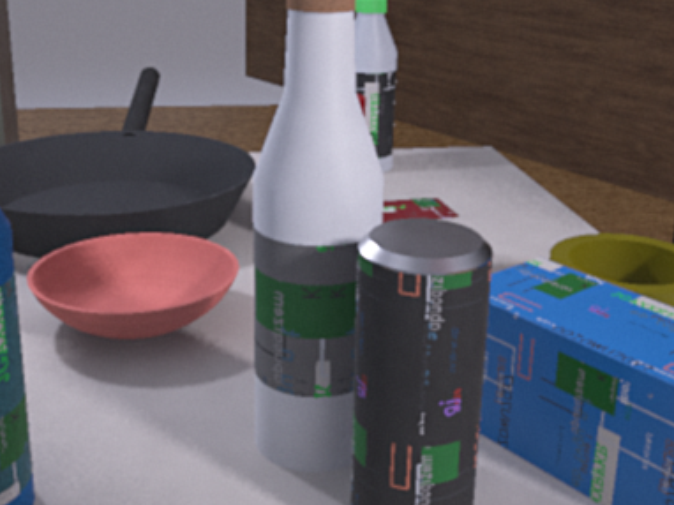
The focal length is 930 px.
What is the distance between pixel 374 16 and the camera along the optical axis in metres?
0.866

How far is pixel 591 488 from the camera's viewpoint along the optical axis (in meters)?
0.429

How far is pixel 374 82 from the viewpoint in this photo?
0.876 m

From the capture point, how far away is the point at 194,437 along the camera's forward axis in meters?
0.475

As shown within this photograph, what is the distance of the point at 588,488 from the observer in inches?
16.97

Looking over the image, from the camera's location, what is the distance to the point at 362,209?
1.338 feet

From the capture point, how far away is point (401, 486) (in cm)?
37.7

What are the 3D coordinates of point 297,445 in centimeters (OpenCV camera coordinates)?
(-1.9, 9.1, 44.4)

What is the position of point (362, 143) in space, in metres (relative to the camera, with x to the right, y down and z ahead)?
(0.011, -0.048, 0.407)

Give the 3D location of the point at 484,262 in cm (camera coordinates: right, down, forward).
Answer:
(5.6, 0.4, 35.2)

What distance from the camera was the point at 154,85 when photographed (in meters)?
0.976

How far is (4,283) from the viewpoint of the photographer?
0.374 metres
